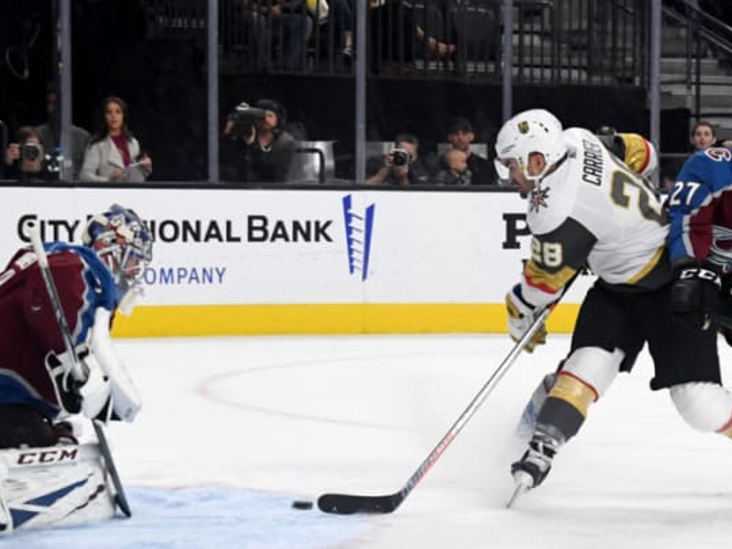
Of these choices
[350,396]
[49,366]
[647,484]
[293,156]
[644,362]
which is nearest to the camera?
[49,366]

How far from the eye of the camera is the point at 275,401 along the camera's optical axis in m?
12.1

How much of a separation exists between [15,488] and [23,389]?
0.30m

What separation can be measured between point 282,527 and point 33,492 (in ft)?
1.96

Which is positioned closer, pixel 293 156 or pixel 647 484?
pixel 647 484

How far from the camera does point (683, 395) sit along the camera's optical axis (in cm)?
810

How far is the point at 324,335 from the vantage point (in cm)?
1713

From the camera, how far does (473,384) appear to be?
1342cm

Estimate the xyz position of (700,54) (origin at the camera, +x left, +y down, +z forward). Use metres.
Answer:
(-2.04, -1.34, 20.25)

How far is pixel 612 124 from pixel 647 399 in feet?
21.9

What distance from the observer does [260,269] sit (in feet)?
56.0

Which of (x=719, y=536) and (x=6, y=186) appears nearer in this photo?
(x=719, y=536)

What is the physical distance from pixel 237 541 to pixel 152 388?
5.67 metres

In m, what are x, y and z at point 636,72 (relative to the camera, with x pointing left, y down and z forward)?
(-1.53, -1.14, 18.74)

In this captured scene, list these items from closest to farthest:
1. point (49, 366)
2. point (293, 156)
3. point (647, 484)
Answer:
1. point (49, 366)
2. point (647, 484)
3. point (293, 156)

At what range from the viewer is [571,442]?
401 inches

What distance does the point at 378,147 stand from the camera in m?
17.9

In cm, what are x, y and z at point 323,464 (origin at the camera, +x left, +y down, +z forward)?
(12, 54, 938)

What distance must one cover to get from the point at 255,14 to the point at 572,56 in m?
2.20

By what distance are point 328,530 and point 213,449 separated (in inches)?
97.2

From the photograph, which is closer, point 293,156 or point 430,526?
point 430,526

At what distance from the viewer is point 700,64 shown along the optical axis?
20047mm

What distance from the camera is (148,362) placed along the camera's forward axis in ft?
47.7
